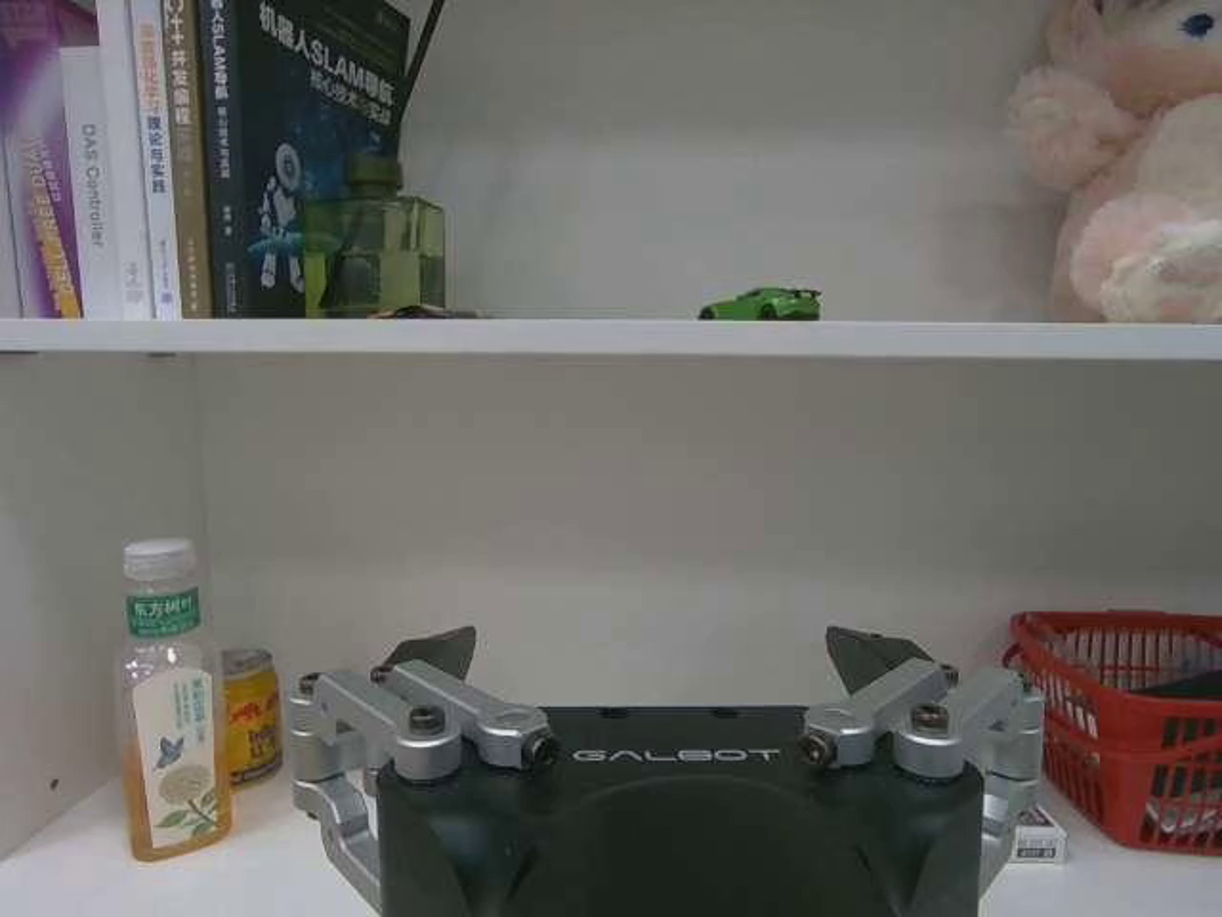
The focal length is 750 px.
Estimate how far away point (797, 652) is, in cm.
67.2
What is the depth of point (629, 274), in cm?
63.7
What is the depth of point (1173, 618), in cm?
63.4
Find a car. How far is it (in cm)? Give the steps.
Position in the image: (758, 306)
Opposite edges: (713, 303), (820, 303)
Apparent size = 820 - 713 = 107 px
Physical size: about 6.9 cm
Depth = focal length * physical size / apparent size = 750 * 6.9 / 107 = 48.4 cm
